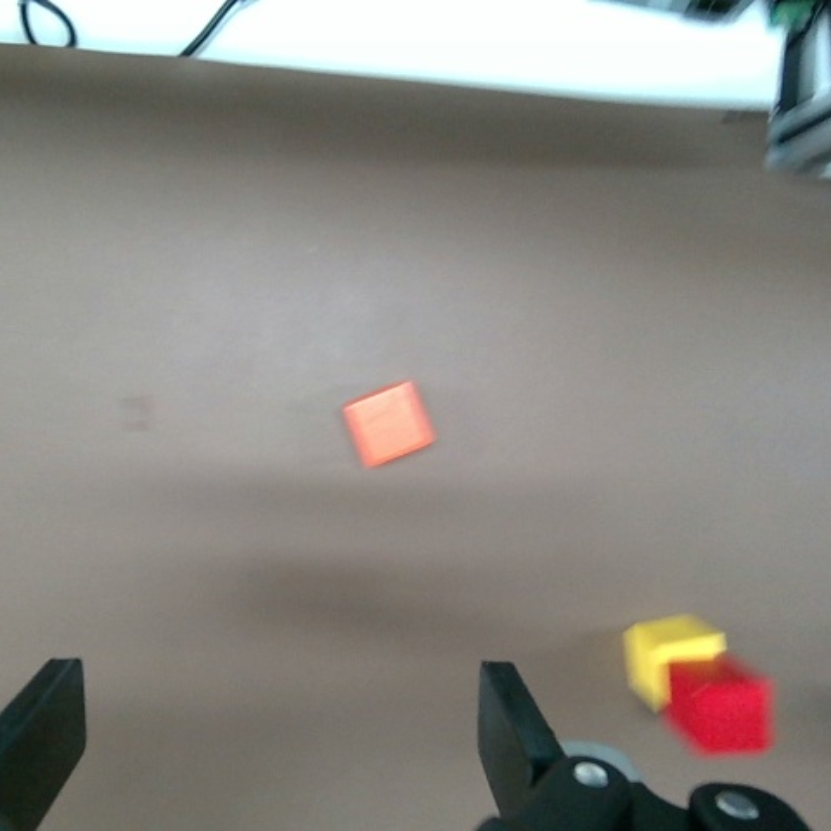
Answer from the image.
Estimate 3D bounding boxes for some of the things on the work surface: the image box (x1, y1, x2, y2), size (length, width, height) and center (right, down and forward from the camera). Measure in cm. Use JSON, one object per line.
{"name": "red cube", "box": [665, 653, 774, 755], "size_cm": [5.9, 5.8, 9.6], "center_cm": [21.2, 20.6, 54.3]}
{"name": "yellow cube", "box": [623, 615, 727, 712], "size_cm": [7.9, 4.6, 4.7], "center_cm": [19.5, 18.7, 56.4]}

